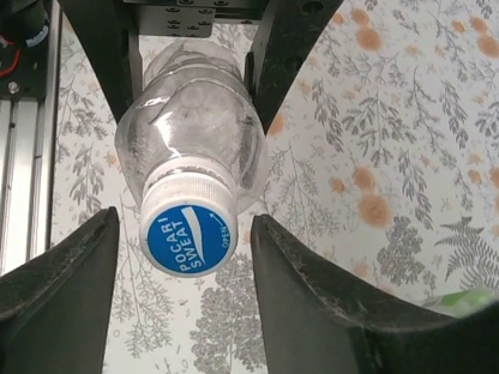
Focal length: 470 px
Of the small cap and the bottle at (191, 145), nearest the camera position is the small cap.
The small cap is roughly 2.8 cm across.
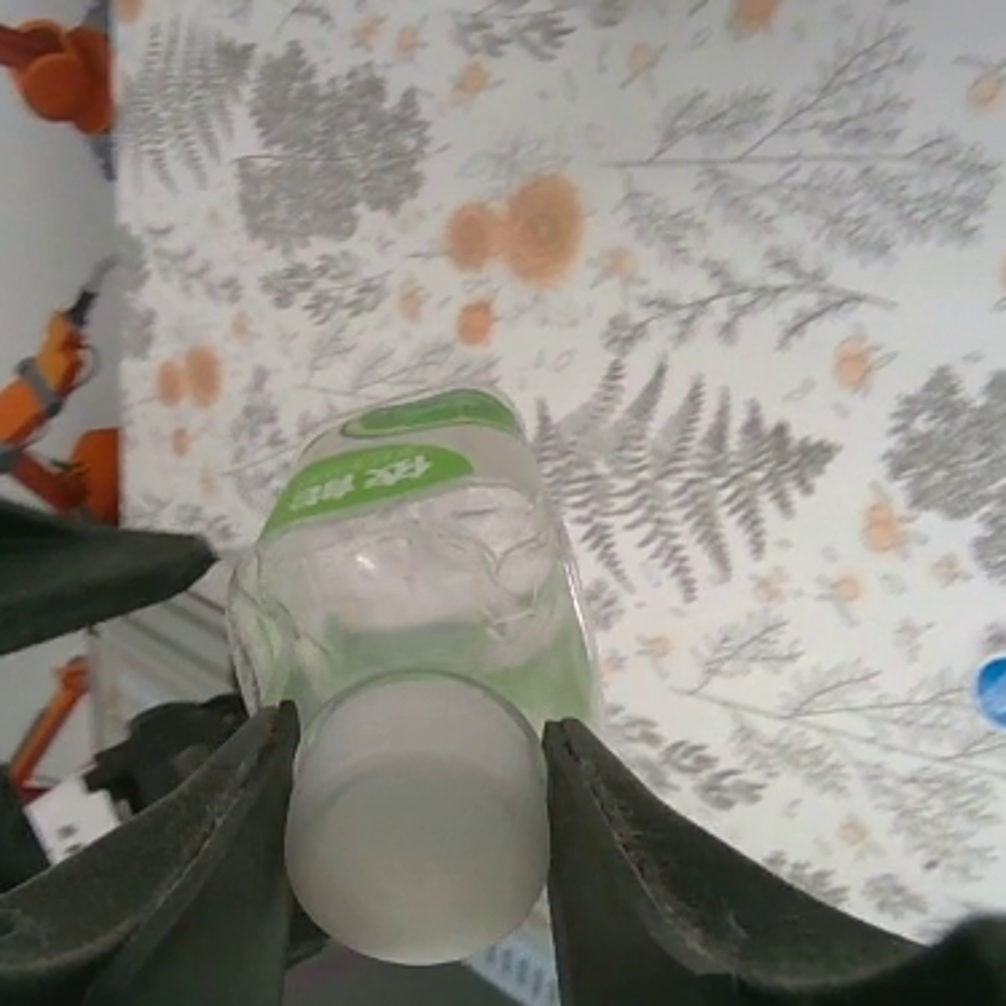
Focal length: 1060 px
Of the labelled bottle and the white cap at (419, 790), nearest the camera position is the white cap.
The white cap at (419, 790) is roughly 3.0 cm across.
